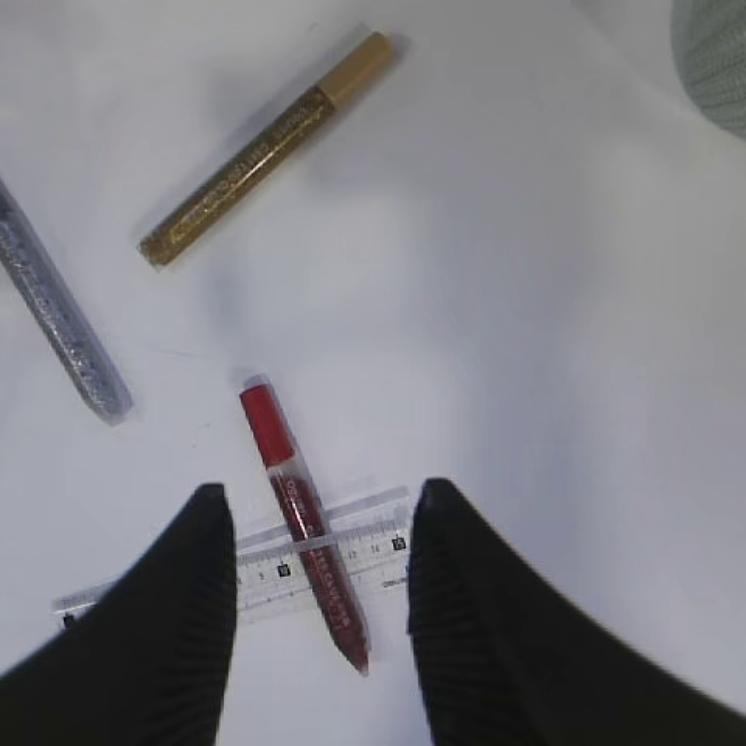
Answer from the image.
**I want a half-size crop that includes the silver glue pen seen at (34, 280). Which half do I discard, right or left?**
right

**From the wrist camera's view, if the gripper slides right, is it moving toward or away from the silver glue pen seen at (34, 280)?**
away from

